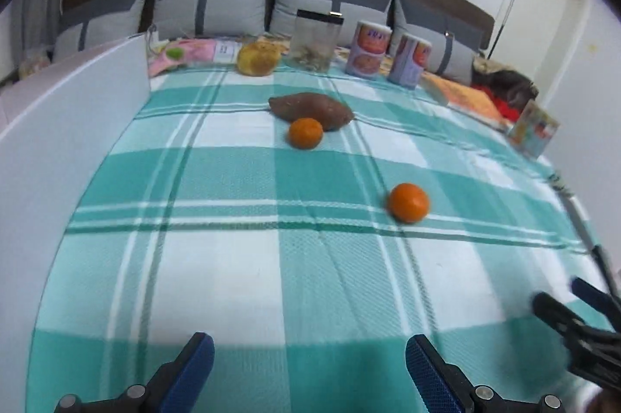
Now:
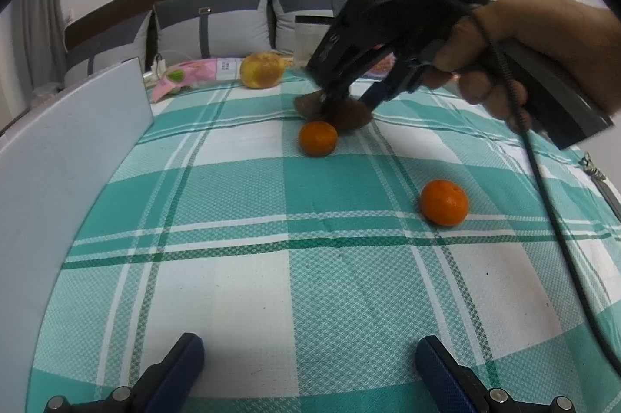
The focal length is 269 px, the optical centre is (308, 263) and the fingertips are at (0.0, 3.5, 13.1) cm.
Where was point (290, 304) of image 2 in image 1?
[279, 273]
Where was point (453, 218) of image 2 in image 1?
[415, 216]
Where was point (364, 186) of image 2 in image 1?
[343, 181]
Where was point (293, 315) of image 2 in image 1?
[281, 281]
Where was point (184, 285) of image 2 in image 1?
[189, 253]
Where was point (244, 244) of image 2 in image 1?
[240, 222]
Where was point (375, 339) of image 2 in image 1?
[346, 306]
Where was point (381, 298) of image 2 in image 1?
[352, 275]
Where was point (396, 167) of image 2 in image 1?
[372, 166]
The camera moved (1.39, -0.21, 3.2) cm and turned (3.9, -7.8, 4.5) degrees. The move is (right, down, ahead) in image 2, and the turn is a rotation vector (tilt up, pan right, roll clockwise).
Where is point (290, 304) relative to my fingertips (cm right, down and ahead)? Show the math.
Match in image 1: (279, 273)
Lens distortion: small
With the camera's turn undone = (279, 273) rotated by (-3.9, 7.8, -4.5) degrees = (317, 292)
Disparity in x = 317 - 290 = 27 px
Pixels from centre = 317 - 308 = 9 px
Depth = (focal length × move right - pixels from centre × move ahead) / disparity = (269 × 1.39 - 9 × 3.2) / 27 = (373.91 - 28.8) / 27 = 345.11 / 27 = 12.8 cm
Right of the camera = (x - centre x) × depth / focal length = (290 - 308) × 12.8 / 269 = -0.9 cm
Down from the camera = (y - centre y) × depth / focal length = (304 - 263) × 12.8 / 269 = 2.0 cm
Offset = (right, down, depth) - fingertips = (-0.9, 2.0, 12.8) - (0.0, 3.5, 13.1) = (-0.9, -1.5, -0.3) cm
Is that point where the fingertips would close? maybe
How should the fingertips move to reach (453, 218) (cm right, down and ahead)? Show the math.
Match in image 1: (415, 216)
Lens distortion: too large to triangulate
Depth by eye ≈ 14.9 cm
Right of the camera ≈ 9.0 cm
Down from the camera ≈ -2.8 cm
Offset = (right, down, depth) - fingertips = (9.0, -2.8, 14.9) - (0.0, 3.5, 13.1) = (9.0, -6.3, 1.8) cm
Is that point where the fingertips would close? no
